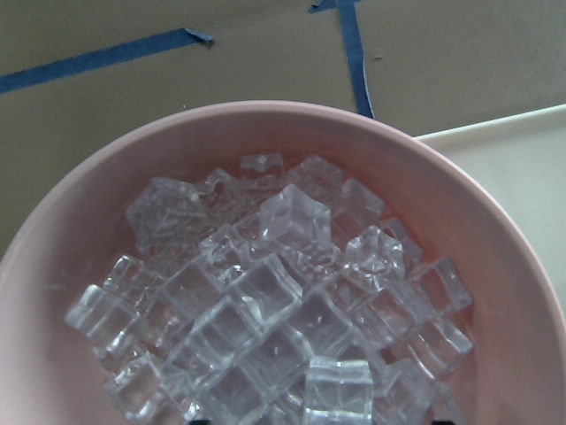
In camera coordinates, the spot at pixel (301,43) has a depth of 9 in.
The distance from the camera to the spot at pixel (103,122) is 9 in.
The distance from the camera to the spot at pixel (475,291) comes out to 7 in.
The spot at pixel (219,209) lies at roughly 7 in from the camera.
The real-world distance between the spot at pixel (301,43) and the spot at pixel (103,122) is approximately 5 in.
